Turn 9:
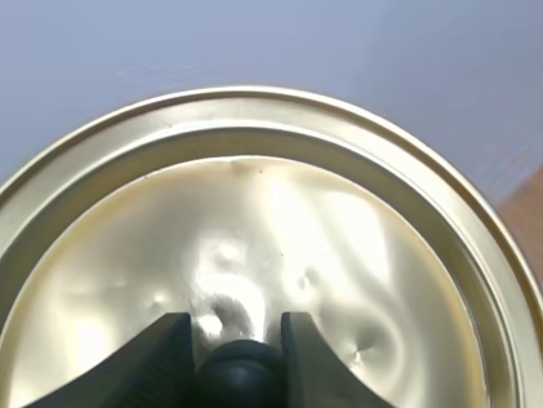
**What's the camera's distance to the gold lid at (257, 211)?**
151 millimeters

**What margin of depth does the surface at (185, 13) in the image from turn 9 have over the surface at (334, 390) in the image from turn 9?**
183 millimeters

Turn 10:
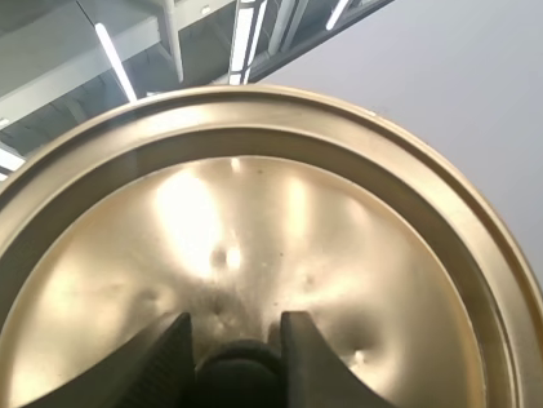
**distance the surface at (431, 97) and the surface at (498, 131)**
59 millimeters

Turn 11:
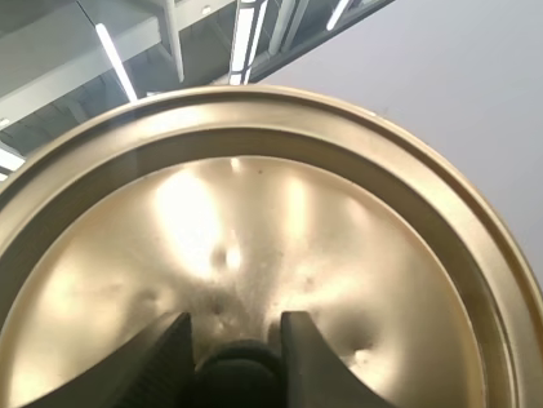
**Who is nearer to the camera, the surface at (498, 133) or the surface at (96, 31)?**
The surface at (498, 133)

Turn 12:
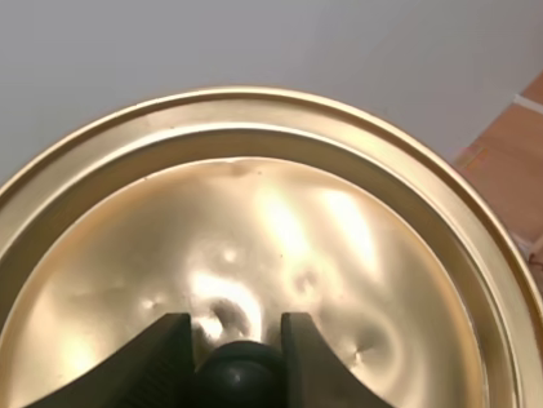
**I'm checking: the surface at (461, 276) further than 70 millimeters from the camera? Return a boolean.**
True

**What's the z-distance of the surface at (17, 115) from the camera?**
301 millimeters

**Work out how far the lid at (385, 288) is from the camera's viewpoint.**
141 millimeters

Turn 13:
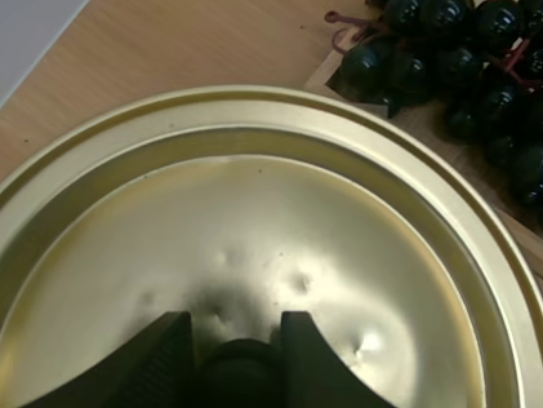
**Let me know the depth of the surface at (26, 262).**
143 millimeters

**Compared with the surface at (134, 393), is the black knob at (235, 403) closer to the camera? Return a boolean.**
False

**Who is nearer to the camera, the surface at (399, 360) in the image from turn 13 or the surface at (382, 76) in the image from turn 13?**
The surface at (399, 360) in the image from turn 13

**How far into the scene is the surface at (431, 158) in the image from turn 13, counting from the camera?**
137 millimeters

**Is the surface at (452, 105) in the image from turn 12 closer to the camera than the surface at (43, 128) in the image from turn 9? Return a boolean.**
False

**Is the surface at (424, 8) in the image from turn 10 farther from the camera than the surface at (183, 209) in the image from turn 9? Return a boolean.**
True

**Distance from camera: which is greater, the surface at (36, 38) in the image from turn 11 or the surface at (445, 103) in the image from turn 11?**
The surface at (36, 38) in the image from turn 11

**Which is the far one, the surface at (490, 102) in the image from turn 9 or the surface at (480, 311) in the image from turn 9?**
The surface at (490, 102) in the image from turn 9

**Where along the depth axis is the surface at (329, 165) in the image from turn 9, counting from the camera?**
152 millimeters

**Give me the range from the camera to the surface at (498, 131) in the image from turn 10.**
392 millimeters

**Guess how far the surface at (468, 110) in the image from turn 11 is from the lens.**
395 millimeters

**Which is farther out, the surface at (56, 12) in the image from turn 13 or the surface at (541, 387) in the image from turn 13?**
The surface at (56, 12) in the image from turn 13

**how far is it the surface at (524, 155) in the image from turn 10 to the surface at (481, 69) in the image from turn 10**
78 millimeters

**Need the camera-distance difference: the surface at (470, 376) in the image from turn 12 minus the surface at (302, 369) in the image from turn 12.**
45 millimeters

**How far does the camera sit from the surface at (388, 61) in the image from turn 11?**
404 millimeters

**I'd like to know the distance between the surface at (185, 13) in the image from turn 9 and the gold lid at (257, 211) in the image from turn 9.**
158 millimeters

